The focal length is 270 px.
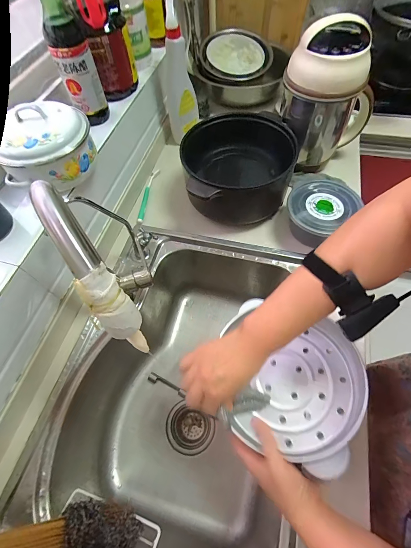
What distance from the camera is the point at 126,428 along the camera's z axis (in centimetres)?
62.9

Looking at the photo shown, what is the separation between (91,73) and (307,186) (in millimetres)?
483

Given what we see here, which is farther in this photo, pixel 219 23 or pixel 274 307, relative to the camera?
pixel 219 23

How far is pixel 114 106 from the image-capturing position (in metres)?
0.61

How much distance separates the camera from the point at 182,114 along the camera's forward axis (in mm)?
751

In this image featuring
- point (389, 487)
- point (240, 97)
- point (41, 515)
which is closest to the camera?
point (41, 515)

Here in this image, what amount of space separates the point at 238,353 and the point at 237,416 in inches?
6.00

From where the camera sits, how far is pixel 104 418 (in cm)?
66.1

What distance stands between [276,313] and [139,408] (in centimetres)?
46.8

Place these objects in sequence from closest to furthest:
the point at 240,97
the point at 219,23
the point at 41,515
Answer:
the point at 41,515 → the point at 240,97 → the point at 219,23

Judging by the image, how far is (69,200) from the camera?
0.41m

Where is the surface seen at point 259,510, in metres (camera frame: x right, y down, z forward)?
(0.098, 0.431, 0.509)

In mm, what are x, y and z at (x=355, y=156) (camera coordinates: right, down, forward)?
(430, -338, 773)

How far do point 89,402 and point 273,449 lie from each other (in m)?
0.47

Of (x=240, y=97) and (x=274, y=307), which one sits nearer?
(x=274, y=307)

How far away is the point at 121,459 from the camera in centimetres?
59.6

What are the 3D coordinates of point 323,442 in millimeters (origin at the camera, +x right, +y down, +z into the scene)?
(174, 248, 408)

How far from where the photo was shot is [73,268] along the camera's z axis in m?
0.21

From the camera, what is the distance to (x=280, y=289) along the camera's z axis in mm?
351

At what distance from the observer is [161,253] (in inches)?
24.54

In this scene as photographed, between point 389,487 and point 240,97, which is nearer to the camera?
point 389,487

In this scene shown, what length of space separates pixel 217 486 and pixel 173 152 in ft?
2.83

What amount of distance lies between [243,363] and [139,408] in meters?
0.40
